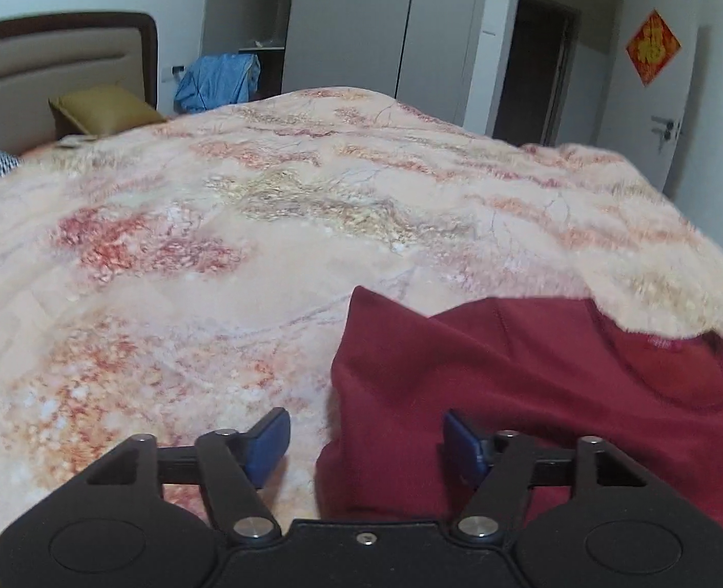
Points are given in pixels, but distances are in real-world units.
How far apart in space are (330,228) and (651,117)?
2356mm

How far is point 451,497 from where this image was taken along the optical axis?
133 mm

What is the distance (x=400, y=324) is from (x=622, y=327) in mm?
226

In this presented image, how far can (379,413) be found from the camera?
6.66 inches

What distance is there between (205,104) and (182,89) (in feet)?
0.723

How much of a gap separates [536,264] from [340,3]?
2.637 m

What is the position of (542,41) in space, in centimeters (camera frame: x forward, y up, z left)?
(313.3, 276.6, -191.9)

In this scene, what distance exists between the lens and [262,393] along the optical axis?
0.189 m

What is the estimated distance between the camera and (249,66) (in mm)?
2039

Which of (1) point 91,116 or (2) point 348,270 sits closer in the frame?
(2) point 348,270

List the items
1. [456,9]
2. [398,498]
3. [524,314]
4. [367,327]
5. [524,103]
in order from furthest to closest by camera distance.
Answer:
1. [524,103]
2. [456,9]
3. [524,314]
4. [367,327]
5. [398,498]

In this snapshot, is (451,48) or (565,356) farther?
(451,48)

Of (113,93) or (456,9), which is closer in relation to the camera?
(113,93)

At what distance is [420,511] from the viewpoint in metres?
0.127

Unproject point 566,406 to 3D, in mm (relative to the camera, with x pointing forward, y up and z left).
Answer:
(192, -63, -118)

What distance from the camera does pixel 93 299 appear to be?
222 mm

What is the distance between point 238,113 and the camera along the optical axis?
1.026 m

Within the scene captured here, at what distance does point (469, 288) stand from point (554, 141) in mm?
3986

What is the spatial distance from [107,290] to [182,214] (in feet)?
0.488

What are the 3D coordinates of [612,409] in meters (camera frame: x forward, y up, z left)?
(0.189, -0.067, -0.153)

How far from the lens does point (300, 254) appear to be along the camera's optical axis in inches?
12.22

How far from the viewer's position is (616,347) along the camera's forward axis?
253 millimetres

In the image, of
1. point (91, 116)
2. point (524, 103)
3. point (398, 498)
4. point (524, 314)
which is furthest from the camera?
point (524, 103)
